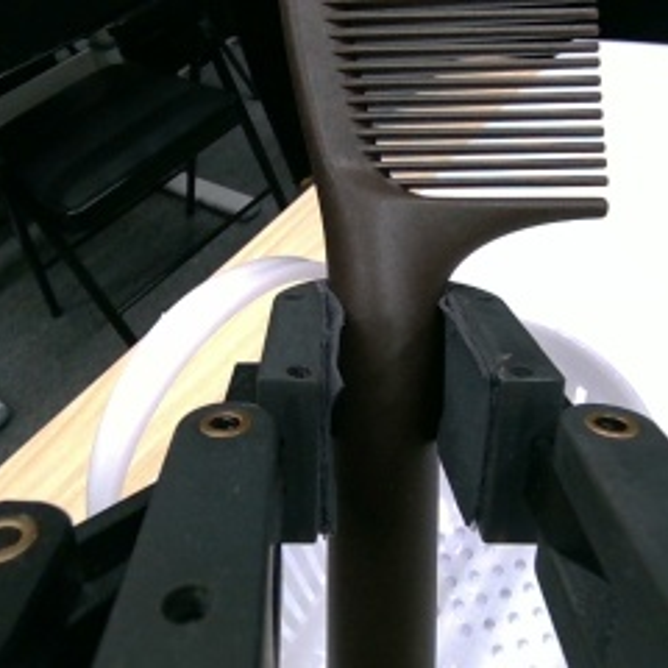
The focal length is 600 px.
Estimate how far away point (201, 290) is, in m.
0.122
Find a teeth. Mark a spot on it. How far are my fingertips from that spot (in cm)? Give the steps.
Where the fingertips would meet: at (397, 369), depth ≈ 11.2 cm
Teeth: at (471, 73), depth ≈ 10.2 cm
Forward = object depth − fingertip depth = 10.2 − 11.2 = -1.0 cm
Right of the fingertips ≈ 1.2 cm
Down from the fingertips ≈ -5.1 cm
Total distance = √(forward² + right² + down²) = √((-1.0)² + 1.2² + (-5.1)²) = 5.3 cm
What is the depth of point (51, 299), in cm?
130.5
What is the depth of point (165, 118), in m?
1.021
